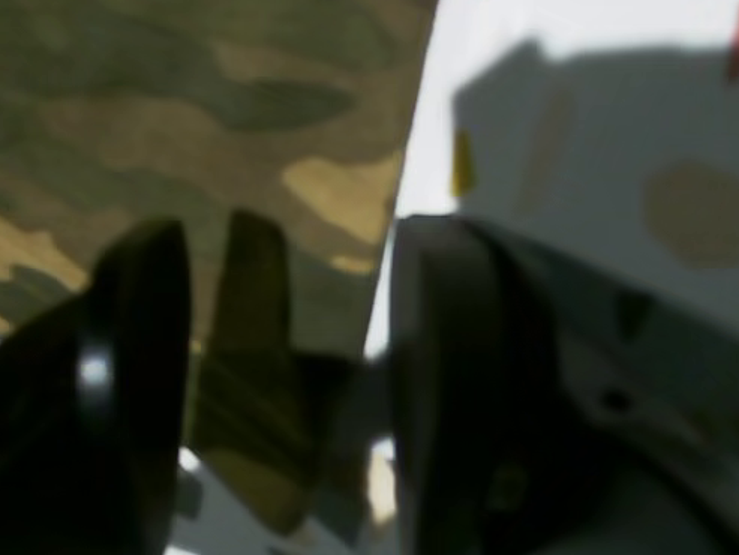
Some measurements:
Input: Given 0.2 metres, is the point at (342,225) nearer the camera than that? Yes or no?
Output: yes
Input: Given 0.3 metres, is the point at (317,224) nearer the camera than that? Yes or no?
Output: yes
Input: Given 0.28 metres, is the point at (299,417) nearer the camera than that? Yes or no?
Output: yes
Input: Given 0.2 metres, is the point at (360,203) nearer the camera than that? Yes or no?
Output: yes
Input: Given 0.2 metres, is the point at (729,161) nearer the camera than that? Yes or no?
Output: yes
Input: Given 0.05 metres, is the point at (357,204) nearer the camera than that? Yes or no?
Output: no
